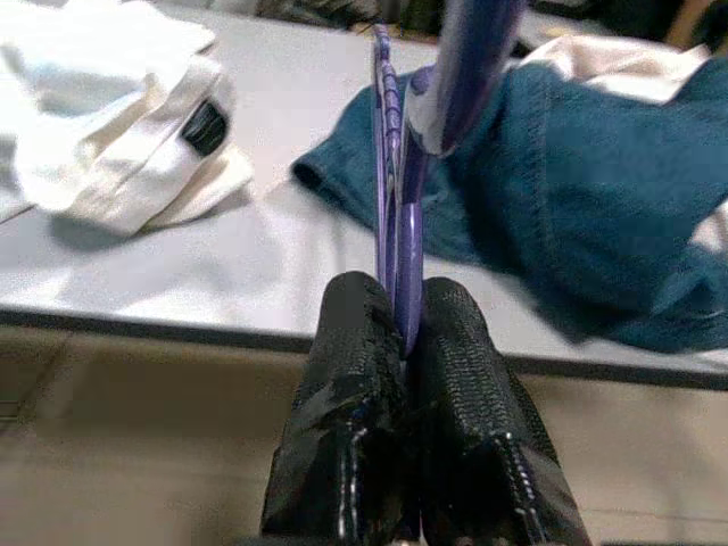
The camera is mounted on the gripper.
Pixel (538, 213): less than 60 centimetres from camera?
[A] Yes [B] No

A

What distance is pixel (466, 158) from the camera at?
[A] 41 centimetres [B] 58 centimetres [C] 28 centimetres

C

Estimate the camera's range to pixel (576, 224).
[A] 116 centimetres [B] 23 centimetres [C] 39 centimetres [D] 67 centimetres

B

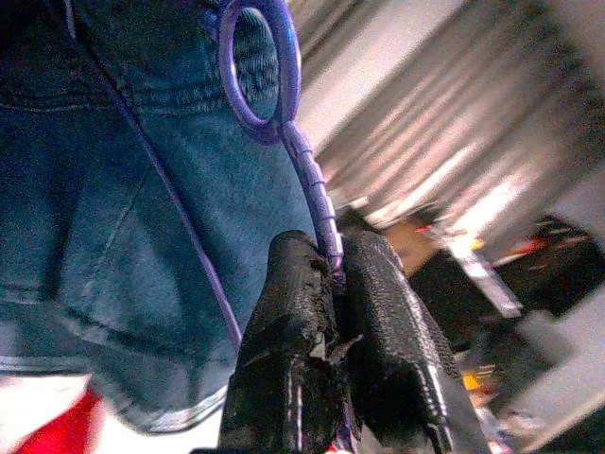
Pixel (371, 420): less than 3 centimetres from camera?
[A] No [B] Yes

A

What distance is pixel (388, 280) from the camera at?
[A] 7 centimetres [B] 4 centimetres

A

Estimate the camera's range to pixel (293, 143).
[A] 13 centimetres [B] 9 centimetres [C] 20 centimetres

B

